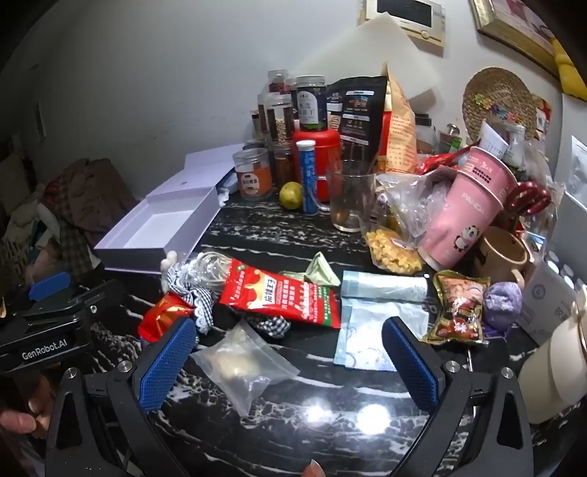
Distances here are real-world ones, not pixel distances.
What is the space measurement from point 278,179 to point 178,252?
0.29 metres

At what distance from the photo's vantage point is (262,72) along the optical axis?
0.51m

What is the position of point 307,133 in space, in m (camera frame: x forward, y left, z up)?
(0.400, -0.034, 0.230)

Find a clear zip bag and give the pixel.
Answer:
[242,363]

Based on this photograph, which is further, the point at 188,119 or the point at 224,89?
the point at 188,119

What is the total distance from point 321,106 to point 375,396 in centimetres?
46.4

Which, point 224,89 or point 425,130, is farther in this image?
point 224,89

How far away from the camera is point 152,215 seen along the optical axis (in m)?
0.54

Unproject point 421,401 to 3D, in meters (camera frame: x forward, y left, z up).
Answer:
(0.060, -0.050, -0.057)

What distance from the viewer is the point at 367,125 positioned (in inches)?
14.27

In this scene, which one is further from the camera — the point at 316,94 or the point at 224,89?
the point at 224,89

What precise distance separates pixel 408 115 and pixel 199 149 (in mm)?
690

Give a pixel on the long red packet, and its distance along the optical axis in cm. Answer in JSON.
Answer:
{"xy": [283, 297], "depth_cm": 24.7}

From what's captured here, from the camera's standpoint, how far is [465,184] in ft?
0.70

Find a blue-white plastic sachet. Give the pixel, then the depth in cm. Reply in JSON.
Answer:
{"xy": [374, 334], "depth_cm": 23.1}

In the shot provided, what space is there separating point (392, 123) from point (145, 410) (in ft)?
1.48

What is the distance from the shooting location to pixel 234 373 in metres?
0.18

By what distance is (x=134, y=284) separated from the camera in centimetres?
33.5

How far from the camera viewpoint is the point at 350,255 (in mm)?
344

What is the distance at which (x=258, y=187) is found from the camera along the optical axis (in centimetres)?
50.5
